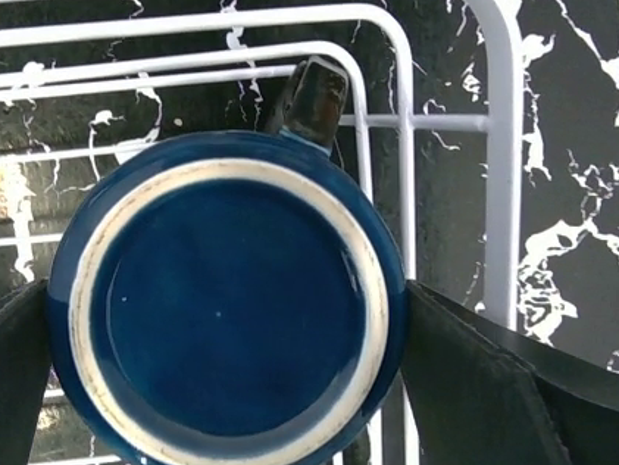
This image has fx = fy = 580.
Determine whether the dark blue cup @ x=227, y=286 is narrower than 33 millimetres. nope
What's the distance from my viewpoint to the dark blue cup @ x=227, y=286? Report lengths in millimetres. 129
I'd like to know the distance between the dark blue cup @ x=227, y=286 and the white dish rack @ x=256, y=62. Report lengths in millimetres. 115
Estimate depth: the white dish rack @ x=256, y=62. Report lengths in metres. 0.216
